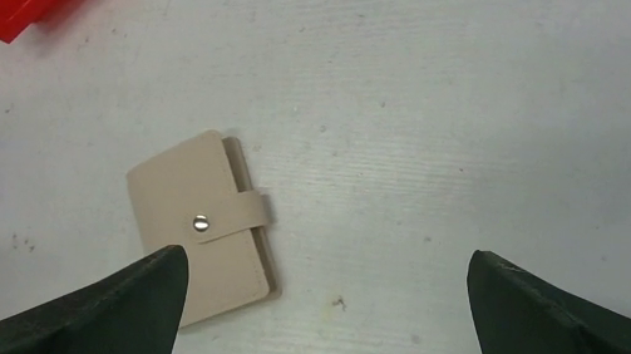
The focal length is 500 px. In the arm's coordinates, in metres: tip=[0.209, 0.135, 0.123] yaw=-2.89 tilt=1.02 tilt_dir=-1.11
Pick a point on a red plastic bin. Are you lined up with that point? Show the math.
Red plastic bin: at (5, 0)
Going straight down, the gripper lands at: (401, 257)
Error right in the image ≈ -0.256 m
Error up in the image ≈ 0.167 m
Image right, in the arm's axes = (cos(yaw), sin(yaw)) = (cos(-2.89), sin(-2.89)) = (-0.969, -0.249)
Image up, in the arm's axes = (-sin(yaw), cos(yaw)) = (0.249, -0.969)
Move = error right * image right + error up * image up = -0.256 * (-0.969, -0.249) + 0.167 * (0.249, -0.969) = (0.290, -0.098) m
Target = tip + move = (0.209, 0.135) + (0.290, -0.098) = (0.499, 0.037) m
Distance to move = sqrt(0.290^2 + (-0.098)^2) = 0.306 m
Lined up (within 0.02 m)? 0.306 >= 0.02, so no
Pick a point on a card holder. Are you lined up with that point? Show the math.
Card holder: at (195, 198)
Going straight down, the gripper lands at: (401, 257)
Error right in the image ≈ -0.123 m
Error up in the image ≈ 0.034 m
Image right, in the arm's axes = (cos(yaw), sin(yaw)) = (cos(-2.89), sin(-2.89)) = (-0.969, -0.249)
Image up, in the arm's axes = (-sin(yaw), cos(yaw)) = (0.249, -0.969)
Move = error right * image right + error up * image up = -0.123 * (-0.969, -0.249) + 0.034 * (0.249, -0.969) = (0.128, -0.002) m
Target = tip + move = (0.209, 0.135) + (0.128, -0.002) = (0.337, 0.133) m
Distance to move = sqrt(0.128^2 + (-0.002)^2) = 0.128 m
Lined up (within 0.02 m)? 0.128 >= 0.02, so no
